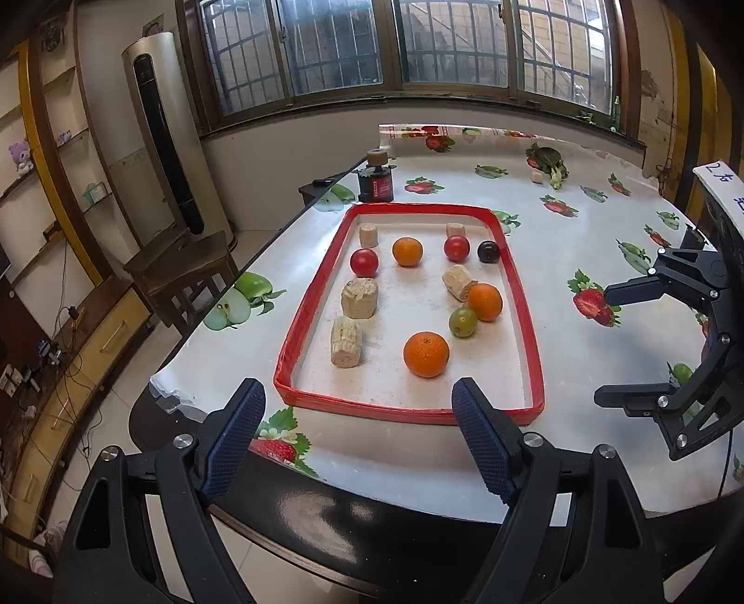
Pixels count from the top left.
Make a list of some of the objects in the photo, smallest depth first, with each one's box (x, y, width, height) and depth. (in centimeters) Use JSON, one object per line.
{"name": "orange fruit", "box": [403, 332, 47, 46], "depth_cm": 20.6}
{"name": "red rimmed tray", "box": [274, 203, 270, 222], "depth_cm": 22.5}
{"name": "green round fruit", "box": [449, 307, 29, 31], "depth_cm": 23.4}
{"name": "orange fruit", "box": [468, 283, 35, 38], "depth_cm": 23.9}
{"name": "green round fruit", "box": [204, 288, 47, 43], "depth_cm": 29.8}
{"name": "dark purple grape", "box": [477, 241, 23, 22], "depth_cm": 30.7}
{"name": "red cherry tomato", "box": [444, 235, 26, 28], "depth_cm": 30.8}
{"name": "red cherry tomato", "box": [350, 248, 29, 30], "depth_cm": 30.9}
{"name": "orange fruit", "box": [392, 237, 31, 30], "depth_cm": 31.3}
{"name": "green round fruit", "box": [234, 272, 38, 28], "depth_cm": 32.1}
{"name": "green leafy vegetable", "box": [525, 142, 44, 48], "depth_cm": 52.7}
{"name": "wooden chair", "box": [125, 230, 113, 105], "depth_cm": 95.8}

